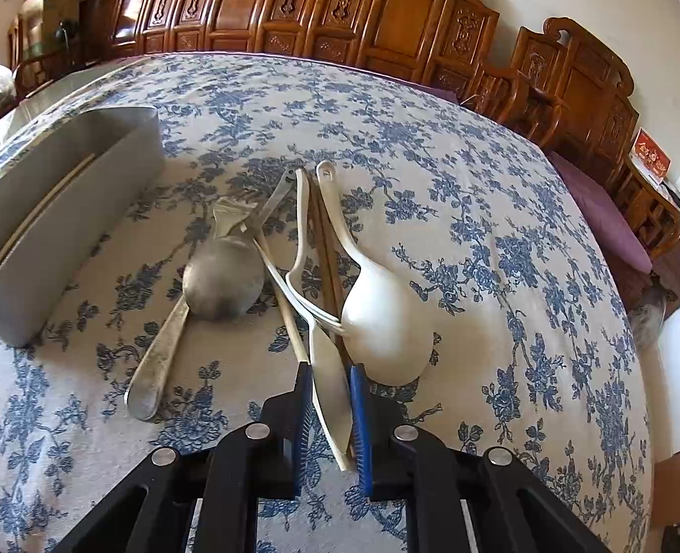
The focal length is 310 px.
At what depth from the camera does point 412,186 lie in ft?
0.888

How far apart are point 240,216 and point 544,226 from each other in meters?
0.321

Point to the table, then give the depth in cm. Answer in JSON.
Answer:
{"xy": [507, 221], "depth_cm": 27.6}

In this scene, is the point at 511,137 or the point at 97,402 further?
the point at 511,137

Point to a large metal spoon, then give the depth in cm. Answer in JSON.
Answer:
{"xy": [222, 283], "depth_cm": 14.6}

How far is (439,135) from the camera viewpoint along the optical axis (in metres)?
0.380

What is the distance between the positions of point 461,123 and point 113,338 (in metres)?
0.552

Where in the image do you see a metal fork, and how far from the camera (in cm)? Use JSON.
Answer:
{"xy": [160, 351], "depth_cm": 13.1}

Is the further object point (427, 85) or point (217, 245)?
point (427, 85)

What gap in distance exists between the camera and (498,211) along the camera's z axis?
284 mm

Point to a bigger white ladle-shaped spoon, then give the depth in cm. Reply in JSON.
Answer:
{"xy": [385, 321], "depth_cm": 14.3}

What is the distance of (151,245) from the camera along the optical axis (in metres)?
0.172

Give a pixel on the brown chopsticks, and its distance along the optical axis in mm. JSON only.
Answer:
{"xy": [326, 256], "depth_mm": 194}

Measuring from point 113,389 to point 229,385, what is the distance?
0.206ft

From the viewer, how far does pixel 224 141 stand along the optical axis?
265mm

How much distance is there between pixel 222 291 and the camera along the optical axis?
14.5cm

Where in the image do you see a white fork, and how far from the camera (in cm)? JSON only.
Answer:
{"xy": [304, 241], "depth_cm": 19.3}

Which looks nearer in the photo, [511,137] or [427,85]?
[511,137]

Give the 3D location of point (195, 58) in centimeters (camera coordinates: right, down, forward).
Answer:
(-31.4, -49.4, 49.7)

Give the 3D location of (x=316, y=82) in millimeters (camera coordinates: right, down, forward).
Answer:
(-36, -325, 436)

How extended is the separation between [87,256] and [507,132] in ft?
2.262

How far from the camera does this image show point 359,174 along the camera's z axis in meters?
0.264

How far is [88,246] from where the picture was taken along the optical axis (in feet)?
0.505
